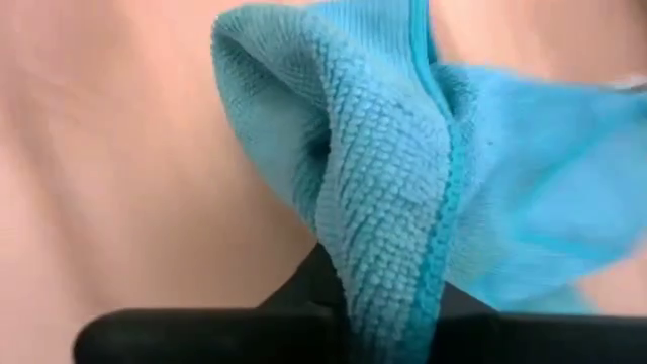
* **farther one between pixel (140, 119) and pixel (579, 174):** pixel (579, 174)
* **pixel (59, 233) observed depth (inches):** 4.8
* **pixel (559, 254) observed depth (inches):** 6.3
* **real distance pixel (627, 153) to pixel (559, 254) (inches):** 2.6
* **which farther pixel (627, 153) vs pixel (163, 254):** pixel (627, 153)
